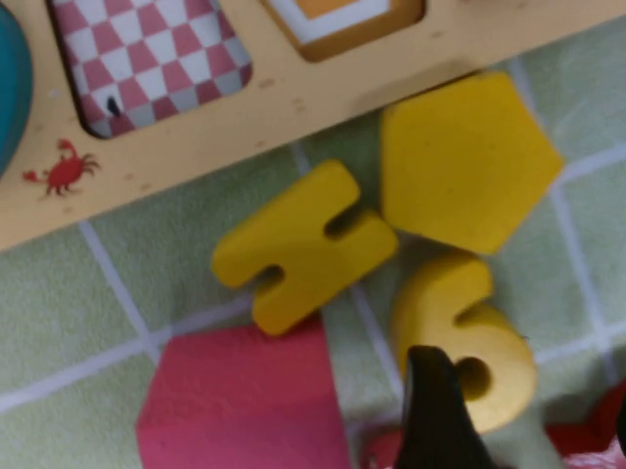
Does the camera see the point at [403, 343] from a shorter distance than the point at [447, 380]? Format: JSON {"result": false}
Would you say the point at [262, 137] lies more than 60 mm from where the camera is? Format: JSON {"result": true}
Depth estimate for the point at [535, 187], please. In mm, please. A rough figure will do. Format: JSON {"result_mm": 118}
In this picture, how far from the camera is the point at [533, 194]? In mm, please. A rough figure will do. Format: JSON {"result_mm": 119}
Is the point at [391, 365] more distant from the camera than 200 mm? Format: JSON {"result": false}
